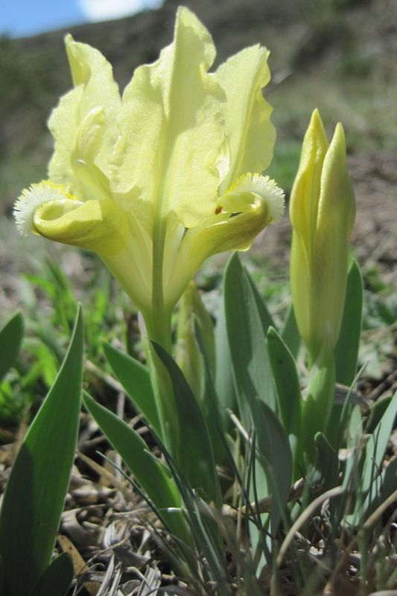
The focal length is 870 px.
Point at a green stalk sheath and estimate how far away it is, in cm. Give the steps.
Location: (317, 405)
Edges: (306, 462), (330, 354)
Span in the image = sqrt((330 - 306)**2 + (462 - 354)**2) = 111 px
Physical span ~ 2.9 cm
Distance from the camera = focal length * physical span / span in the image = 870 * 2.9 / 111 = 22.7 cm
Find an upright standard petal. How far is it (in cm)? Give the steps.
Location: (173, 129)
Edges: (163, 217), (185, 8)
Span in the image = sqrt((185 - 163)**2 + (217 - 8)**2) = 210 px
Physical span ~ 5.0 cm
Distance from the camera = focal length * physical span / span in the image = 870 * 5.0 / 210 = 20.7 cm
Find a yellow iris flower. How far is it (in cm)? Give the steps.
Location: (158, 165)
Edges: (100, 256), (254, 46)
Span in the image = sqrt((254 - 100)**2 + (256 - 46)**2) = 260 px
Physical span ~ 6.4 cm
Distance from the camera = focal length * physical span / span in the image = 870 * 6.4 / 260 = 21.4 cm
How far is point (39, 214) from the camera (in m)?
0.212
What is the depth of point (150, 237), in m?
0.219
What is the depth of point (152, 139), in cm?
20.8
